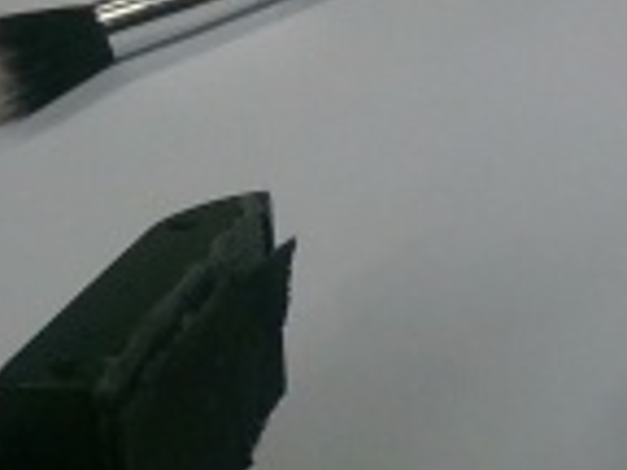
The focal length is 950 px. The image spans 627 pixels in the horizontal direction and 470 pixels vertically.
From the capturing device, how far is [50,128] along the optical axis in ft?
0.733

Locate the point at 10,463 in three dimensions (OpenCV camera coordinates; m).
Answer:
(-0.021, 0.016, 0.074)

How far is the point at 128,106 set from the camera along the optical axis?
22.5 centimetres

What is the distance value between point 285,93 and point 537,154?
0.060 m

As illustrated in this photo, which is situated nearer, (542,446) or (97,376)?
(97,376)

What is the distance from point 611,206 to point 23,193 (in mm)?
122

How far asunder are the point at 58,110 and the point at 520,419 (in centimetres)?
12.5

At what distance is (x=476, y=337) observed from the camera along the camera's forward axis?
0.178 metres

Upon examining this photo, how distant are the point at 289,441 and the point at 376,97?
83 mm

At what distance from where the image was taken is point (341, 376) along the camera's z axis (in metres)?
0.177

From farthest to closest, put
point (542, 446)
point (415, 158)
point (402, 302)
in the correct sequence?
point (415, 158), point (402, 302), point (542, 446)

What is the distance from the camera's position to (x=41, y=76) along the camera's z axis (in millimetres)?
225

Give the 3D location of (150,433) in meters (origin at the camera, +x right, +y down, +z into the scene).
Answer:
(-0.011, 0.015, 0.075)

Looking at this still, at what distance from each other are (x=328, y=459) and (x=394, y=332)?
0.087 ft

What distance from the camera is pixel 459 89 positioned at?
8.46 inches

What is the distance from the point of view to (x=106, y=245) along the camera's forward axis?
0.202 meters

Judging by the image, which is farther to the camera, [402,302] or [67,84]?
[67,84]

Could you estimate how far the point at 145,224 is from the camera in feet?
0.670

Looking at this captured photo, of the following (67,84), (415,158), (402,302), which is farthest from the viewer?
(67,84)

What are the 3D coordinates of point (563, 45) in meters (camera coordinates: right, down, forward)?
(0.060, -0.046, 0.219)

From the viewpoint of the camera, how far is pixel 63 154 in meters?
0.218

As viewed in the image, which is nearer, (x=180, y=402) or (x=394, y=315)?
(x=180, y=402)

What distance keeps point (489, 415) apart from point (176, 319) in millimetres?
102
